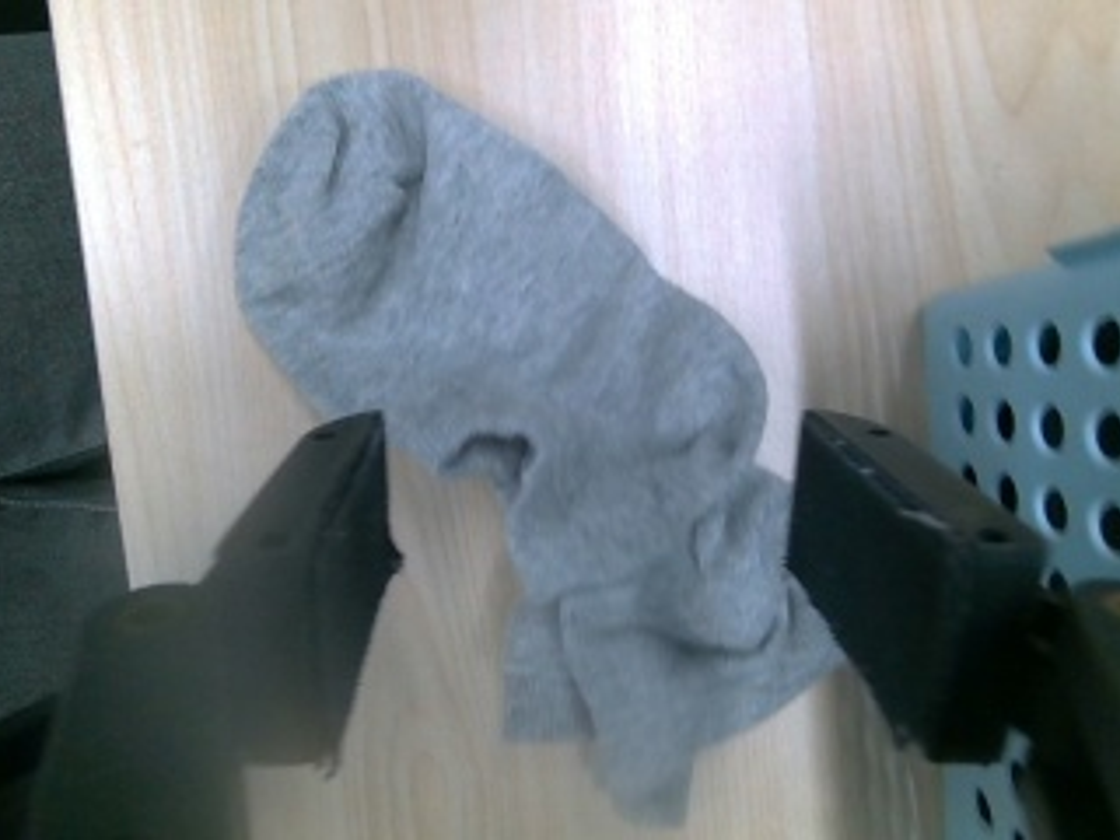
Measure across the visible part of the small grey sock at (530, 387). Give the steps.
Actual size ≈ 18.3 cm
Edges: (337, 82), (746, 727)
Apparent size = √((746 − 337)² + (727 − 82)²) = 764 px
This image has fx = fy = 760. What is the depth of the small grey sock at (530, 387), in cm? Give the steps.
Depth = focal length × actual size ÷ apparent size = 760 × 18.3 ÷ 764 = 18.2 cm
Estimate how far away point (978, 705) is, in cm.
7.3
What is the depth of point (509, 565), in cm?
19.7
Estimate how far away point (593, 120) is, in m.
0.190
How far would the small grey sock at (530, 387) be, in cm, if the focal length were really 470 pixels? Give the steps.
Depth = focal length × actual size ÷ apparent size = 470 × 18.3 ÷ 764 = 11.3 cm
